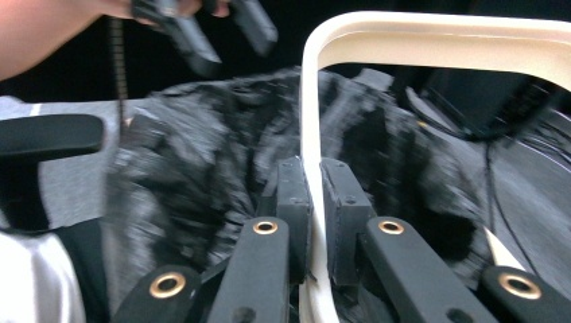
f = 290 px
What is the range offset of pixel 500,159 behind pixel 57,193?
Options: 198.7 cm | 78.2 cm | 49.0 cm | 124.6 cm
49.0 cm
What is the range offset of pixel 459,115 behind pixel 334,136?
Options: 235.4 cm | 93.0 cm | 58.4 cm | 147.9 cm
147.9 cm
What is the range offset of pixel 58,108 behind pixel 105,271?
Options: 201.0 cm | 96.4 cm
96.4 cm
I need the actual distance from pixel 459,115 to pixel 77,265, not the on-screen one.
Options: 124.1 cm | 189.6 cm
189.6 cm
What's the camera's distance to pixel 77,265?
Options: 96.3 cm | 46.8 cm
46.8 cm
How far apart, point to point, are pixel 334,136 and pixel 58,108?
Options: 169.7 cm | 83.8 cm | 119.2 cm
169.7 cm
